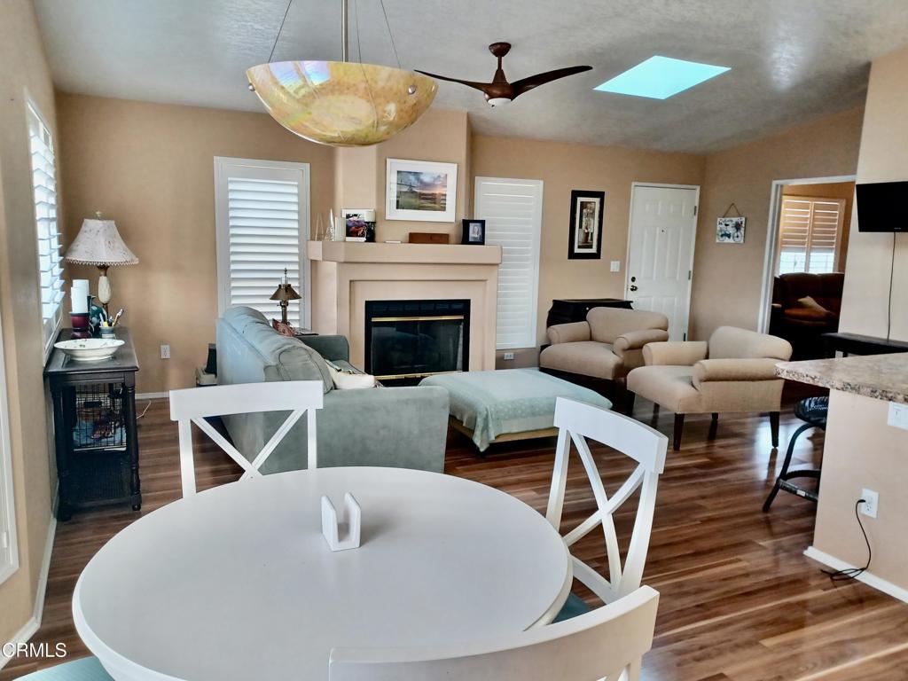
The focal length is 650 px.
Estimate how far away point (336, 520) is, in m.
1.42
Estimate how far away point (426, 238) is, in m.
5.68
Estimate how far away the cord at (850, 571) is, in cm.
283.5
